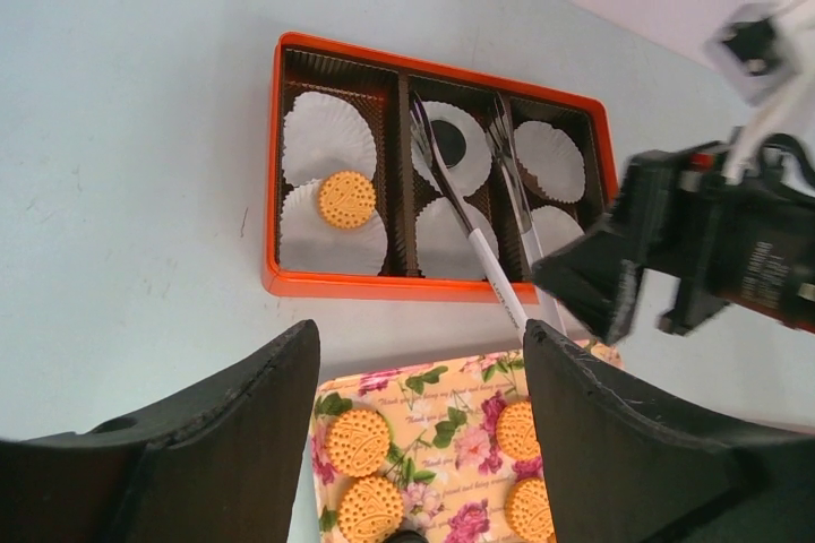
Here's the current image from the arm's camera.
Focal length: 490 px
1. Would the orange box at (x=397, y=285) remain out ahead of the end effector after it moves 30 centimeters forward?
No
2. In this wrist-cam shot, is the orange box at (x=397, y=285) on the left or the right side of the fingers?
Left
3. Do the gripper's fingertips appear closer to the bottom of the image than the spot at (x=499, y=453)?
No
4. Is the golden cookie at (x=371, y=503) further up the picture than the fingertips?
No
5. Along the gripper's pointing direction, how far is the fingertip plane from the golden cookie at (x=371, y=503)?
1.2 centimeters
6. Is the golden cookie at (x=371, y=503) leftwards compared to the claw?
Yes
